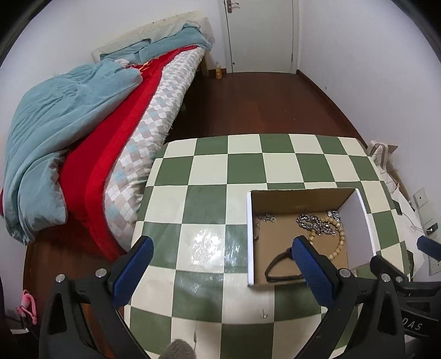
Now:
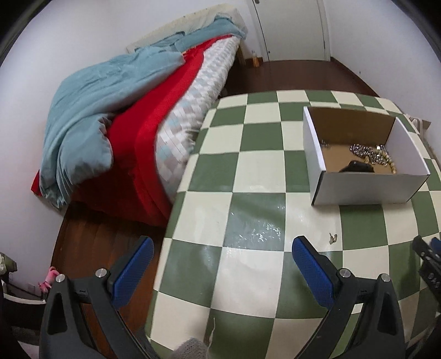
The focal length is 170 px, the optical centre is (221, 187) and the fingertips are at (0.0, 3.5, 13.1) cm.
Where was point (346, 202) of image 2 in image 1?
[281, 284]
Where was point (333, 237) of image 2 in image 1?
[265, 314]
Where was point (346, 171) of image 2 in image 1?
[282, 259]
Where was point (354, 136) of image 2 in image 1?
[303, 207]
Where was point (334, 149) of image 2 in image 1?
[279, 221]
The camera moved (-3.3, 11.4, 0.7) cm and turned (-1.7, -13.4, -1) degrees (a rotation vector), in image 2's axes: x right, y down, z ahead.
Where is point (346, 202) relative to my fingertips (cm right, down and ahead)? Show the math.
Same point in image 1: (281, 284)
Lens distortion: too large to triangulate
Estimated depth ≈ 17.4 cm
Right of the camera ≈ 15.9 cm
Down from the camera ≈ 1.9 cm
From the fingertips = (right, down, depth) − fingertips = (15.9, 1.9, 17.4) − (0.0, 3.5, 13.1) = (15.9, -1.6, 4.3) cm
Would closing now pinch that exact spot? no
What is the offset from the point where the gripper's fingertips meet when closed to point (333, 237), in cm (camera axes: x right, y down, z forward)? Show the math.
Same point in image 1: (265, 314)
Lens distortion: too large to triangulate
Estimated depth ≈ 16.6 cm
Right of the camera ≈ 13.6 cm
Down from the camera ≈ 6.0 cm
From the fingertips = (right, down, depth) − fingertips = (13.6, 6.0, 16.6) − (0.0, 3.5, 13.1) = (13.6, 2.5, 3.5) cm
Would closing now pinch that exact spot? no
